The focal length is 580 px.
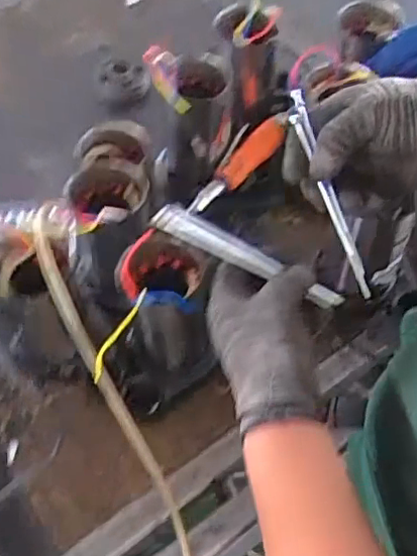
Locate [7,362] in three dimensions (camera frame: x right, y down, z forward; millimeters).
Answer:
(-243, 106, 705)

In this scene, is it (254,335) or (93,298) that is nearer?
(254,335)

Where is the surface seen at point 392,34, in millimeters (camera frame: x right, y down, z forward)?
(248, -317, 852)

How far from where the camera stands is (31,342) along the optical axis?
27.47 inches

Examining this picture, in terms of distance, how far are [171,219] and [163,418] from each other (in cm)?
30.7

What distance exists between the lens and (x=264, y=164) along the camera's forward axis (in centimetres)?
89.0

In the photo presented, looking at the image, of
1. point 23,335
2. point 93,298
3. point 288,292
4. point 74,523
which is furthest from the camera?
point 93,298

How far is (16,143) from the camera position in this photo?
1037 mm

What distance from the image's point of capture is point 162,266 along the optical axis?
68.1 centimetres

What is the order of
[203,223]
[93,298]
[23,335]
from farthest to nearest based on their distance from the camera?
[93,298] > [23,335] > [203,223]

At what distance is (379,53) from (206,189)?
281mm

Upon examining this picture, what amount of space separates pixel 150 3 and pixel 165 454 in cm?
89.4

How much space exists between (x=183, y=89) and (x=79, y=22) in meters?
0.436

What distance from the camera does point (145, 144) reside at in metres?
0.850

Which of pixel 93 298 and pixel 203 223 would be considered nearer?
pixel 203 223

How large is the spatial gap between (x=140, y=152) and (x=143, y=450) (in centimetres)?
41.7

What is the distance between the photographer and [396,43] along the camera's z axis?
0.824m

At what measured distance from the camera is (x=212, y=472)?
0.672 m

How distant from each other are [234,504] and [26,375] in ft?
0.991

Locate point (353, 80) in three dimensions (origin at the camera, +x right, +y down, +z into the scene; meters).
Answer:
(0.190, -0.249, 0.817)

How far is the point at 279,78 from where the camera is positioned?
0.989 meters

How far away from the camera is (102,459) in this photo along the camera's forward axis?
0.686m

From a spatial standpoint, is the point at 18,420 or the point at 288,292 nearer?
the point at 288,292
